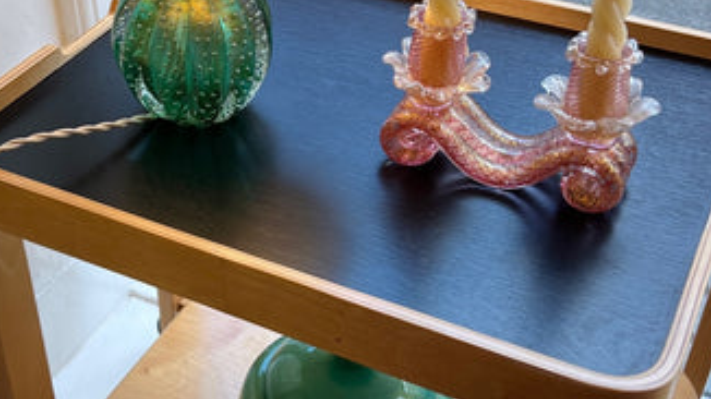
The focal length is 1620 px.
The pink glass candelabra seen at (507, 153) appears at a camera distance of 4.2 feet.
